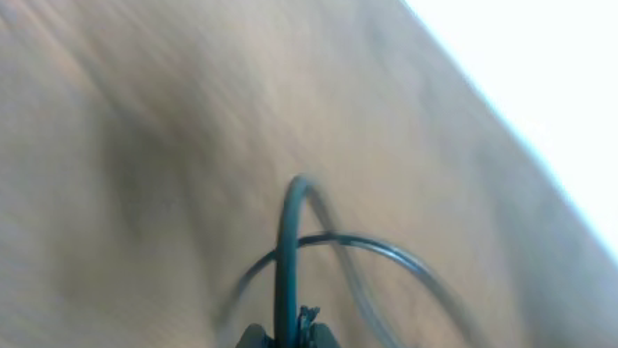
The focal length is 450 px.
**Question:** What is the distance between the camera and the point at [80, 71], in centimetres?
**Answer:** 26.4 cm

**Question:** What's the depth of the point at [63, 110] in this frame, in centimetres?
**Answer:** 25.1 cm

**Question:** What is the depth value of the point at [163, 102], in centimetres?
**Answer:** 29.3 cm

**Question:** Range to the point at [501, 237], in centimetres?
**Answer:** 52.2 cm

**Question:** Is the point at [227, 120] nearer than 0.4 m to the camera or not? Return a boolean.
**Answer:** true

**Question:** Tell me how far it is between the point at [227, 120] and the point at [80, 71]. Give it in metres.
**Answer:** 0.100 m

